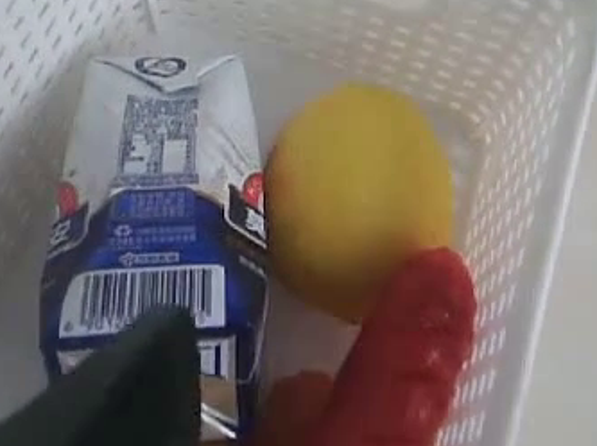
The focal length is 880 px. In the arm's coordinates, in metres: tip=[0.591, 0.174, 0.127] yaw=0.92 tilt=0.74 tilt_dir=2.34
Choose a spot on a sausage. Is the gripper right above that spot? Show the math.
Sausage: at (364, 420)
Spot straight below the gripper: (355, 415)
Error right in the picture ≈ 0.003 m
Error up in the picture ≈ 0.000 m
Picture right, in the arm's axes = (cos(yaw), sin(yaw)) = (cos(0.92), sin(0.92)) = (0.606, 0.796)
Picture up, in the arm's axes = (-sin(yaw), cos(yaw)) = (-0.796, 0.606)
Move = error right * picture right + error up * picture up = 0.003 * (0.606, 0.796) + 0.000 * (-0.796, 0.606) = (0.002, 0.002) m
New position = tip + move = (0.591, 0.174) + (0.002, 0.002) = (0.593, 0.176) m
Distance to move = sqrt(0.002^2 + 0.002^2) = 0.003 m
Lined up (within 0.02 m)? 0.003 < 0.02, so yes
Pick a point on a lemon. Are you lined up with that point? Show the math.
Lemon: at (359, 197)
Spot straight below the gripper: (355, 415)
Error right in the picture ≈ 0.000 m
Error up in the picture ≈ 0.058 m
Picture right, in the arm's axes = (cos(yaw), sin(yaw)) = (cos(0.92), sin(0.92)) = (0.606, 0.796)
Picture up, in the arm's axes = (-sin(yaw), cos(yaw)) = (-0.796, 0.606)
Move = error right * picture right + error up * picture up = 0.000 * (0.606, 0.796) + 0.058 * (-0.796, 0.606) = (-0.046, 0.035) m
New position = tip + move = (0.591, 0.174) + (-0.046, 0.035) = (0.545, 0.209) m
Distance to move = sqrt((-0.046)^2 + 0.035^2) = 0.058 m
Lined up (within 0.02 m)? 0.058 >= 0.02, so no
